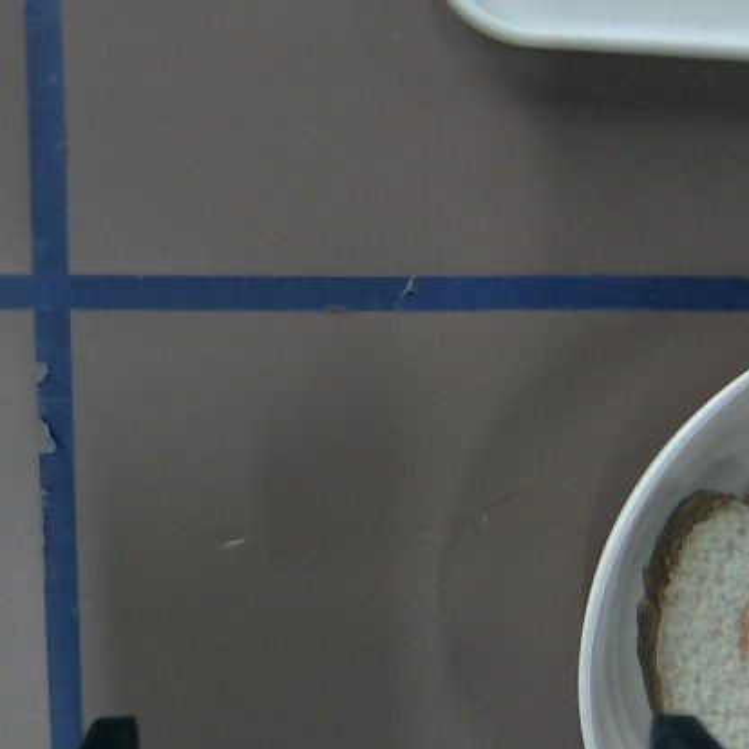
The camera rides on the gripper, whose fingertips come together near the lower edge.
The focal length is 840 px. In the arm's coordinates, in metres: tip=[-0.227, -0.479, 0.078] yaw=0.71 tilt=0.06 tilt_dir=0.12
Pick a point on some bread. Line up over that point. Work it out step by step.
Bread: pixel (717, 541)
Spot straight below the gripper: (350, 583)
Offset right in the image ~ 0.102 m
Offset up in the image ~ 0.015 m
Image right, in the arm's axes = (cos(yaw), sin(yaw)) = (cos(0.71), sin(0.71)) = (0.758, 0.652)
Image up, in the arm's axes = (-sin(yaw), cos(yaw)) = (-0.652, 0.758)
Move = offset right * image right + offset up * image up = 0.102 * (0.758, 0.652) + 0.015 * (-0.652, 0.758) = (0.068, 0.078) m
New position = tip + move = (-0.227, -0.479) + (0.068, 0.078) = (-0.159, -0.401) m
Distance to move = sqrt(0.068**2 + 0.078**2) = 0.103 m
Lined up to begin with (within 0.02 m)? 0.103 >= 0.02, so no
